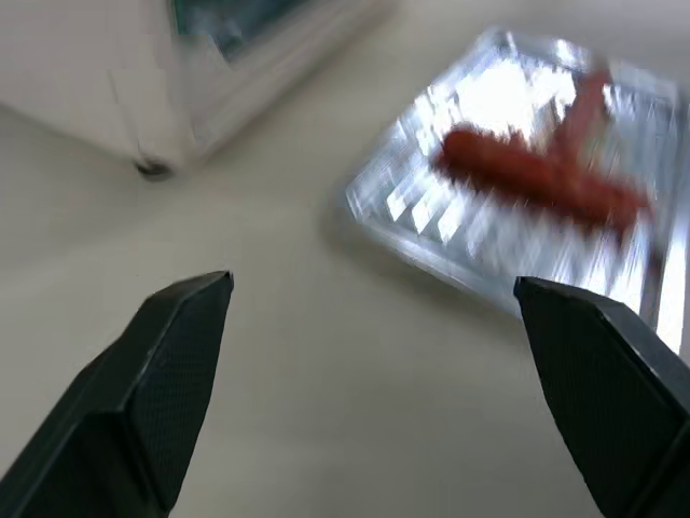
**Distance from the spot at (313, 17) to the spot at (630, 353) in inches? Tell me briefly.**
Somewhere around 9.1 inches.

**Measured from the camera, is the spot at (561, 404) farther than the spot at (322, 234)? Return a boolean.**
false

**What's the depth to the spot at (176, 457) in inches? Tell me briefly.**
Estimated at 2.7 inches.

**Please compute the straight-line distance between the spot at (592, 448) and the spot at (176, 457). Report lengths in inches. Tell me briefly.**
Around 2.7 inches.

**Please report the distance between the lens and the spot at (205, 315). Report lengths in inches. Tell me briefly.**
Somewhere near 3.2 inches.

